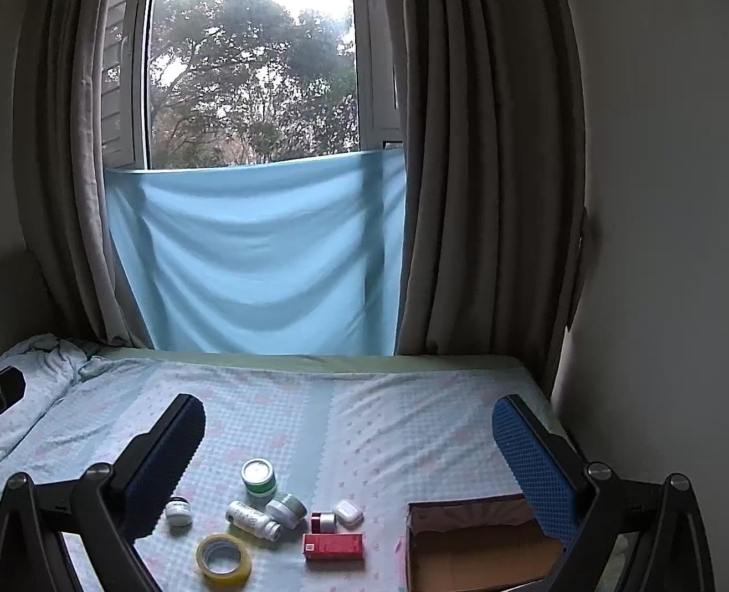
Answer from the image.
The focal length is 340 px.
Tell me: the yellow tape roll at (x=223, y=559) or the green-banded jar at (x=259, y=475), which is nearer the camera?
The yellow tape roll.

Which sits further from the lens, the white earbud case at (x=348, y=513) or the spot at pixel (x=447, y=297)?
The spot at pixel (x=447, y=297).

Give me the depth of the grey-green jar at (x=287, y=510).
Around 506 millimetres.

which is nearer, the dark lid at (x=179, y=510) or the spot at pixel (x=497, y=375)
The dark lid at (x=179, y=510).

Depth of the spot at pixel (x=153, y=199) minus depth of the red box at (x=334, y=546)?
Around 640 millimetres.

How much is the distance from the spot at pixel (x=447, y=297) to the white earbud case at (x=348, y=513)?
Around 682 millimetres.

Is it more than 500 millimetres from the camera to the spot at pixel (x=338, y=188)? (yes/no)
Yes.

